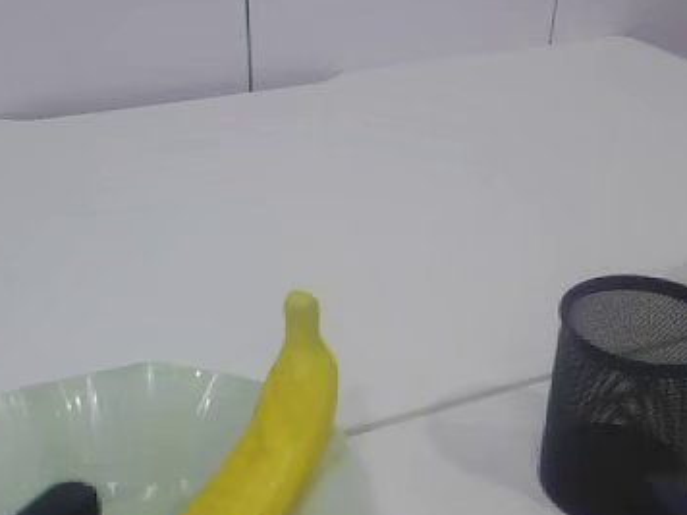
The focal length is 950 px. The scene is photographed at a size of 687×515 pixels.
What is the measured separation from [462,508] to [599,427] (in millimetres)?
85

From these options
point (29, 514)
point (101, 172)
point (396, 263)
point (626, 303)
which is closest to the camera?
point (29, 514)

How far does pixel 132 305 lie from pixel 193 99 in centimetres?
44.0

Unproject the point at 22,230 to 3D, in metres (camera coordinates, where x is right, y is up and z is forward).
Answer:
(-0.255, 0.021, 0.758)

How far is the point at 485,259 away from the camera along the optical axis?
723mm

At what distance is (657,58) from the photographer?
1166mm

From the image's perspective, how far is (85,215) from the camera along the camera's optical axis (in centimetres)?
78.6

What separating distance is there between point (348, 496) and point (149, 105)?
27.77 inches

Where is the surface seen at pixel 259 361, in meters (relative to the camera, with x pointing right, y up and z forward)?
(-0.054, -0.067, 0.602)

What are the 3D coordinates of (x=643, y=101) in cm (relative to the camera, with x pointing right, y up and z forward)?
(32.2, 16.7, 103.1)

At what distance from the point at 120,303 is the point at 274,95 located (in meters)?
0.44

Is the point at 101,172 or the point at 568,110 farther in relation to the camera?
the point at 568,110

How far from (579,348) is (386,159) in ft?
1.55

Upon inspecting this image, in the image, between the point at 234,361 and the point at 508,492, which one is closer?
the point at 508,492

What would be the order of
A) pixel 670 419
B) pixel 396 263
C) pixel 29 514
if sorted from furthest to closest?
pixel 396 263, pixel 670 419, pixel 29 514

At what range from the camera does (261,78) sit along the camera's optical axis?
3.511 ft

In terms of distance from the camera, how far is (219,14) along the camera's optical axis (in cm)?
101.7

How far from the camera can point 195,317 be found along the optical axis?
2.130 ft

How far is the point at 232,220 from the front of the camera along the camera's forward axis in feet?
2.55

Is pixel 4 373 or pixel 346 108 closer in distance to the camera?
pixel 4 373

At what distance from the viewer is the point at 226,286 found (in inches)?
26.99

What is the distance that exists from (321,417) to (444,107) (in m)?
0.63

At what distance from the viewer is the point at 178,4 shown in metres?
0.99
